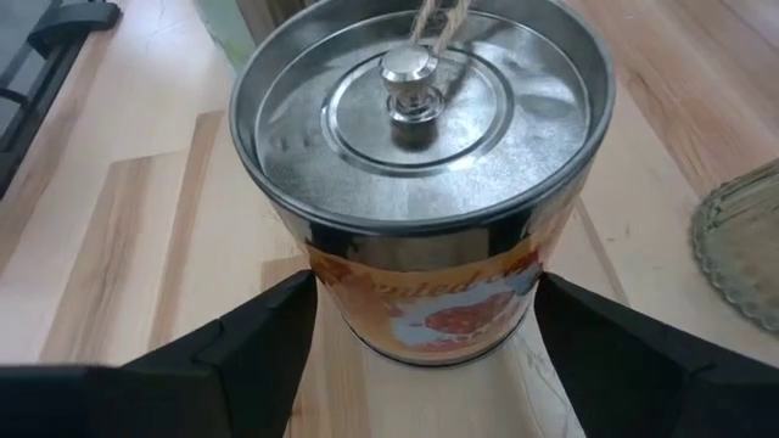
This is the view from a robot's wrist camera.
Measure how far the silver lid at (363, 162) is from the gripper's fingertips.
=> ~5.1cm
